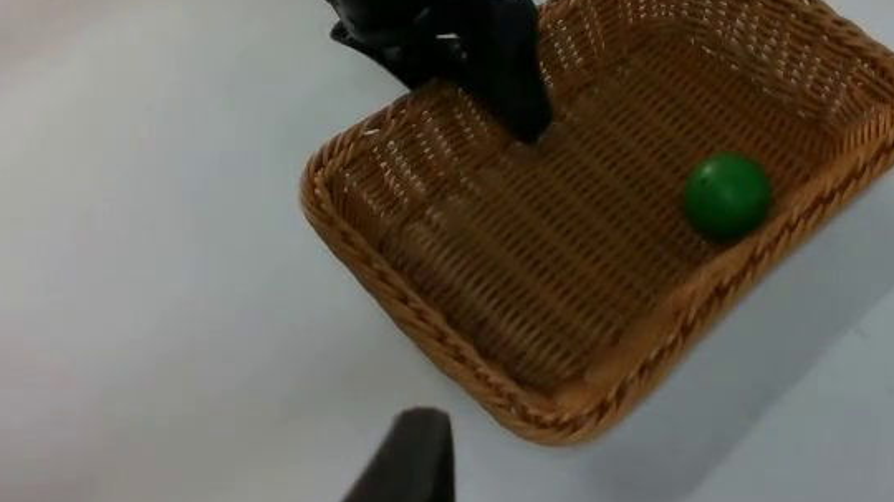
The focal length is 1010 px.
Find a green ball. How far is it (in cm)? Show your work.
Pixel: (725, 193)
Edges: (684, 196), (770, 196)
Size in pixels = 770 − 684 = 86 px
Real size ≈ 4.2 cm
Depth = focal length × real size / size in pixels = 1010 × 4.2 / 86 = 49.3 cm
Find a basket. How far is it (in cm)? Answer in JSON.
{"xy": [545, 269], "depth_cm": 52.4}
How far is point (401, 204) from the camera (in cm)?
53.2
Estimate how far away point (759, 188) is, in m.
0.51
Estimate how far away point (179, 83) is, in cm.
60.3
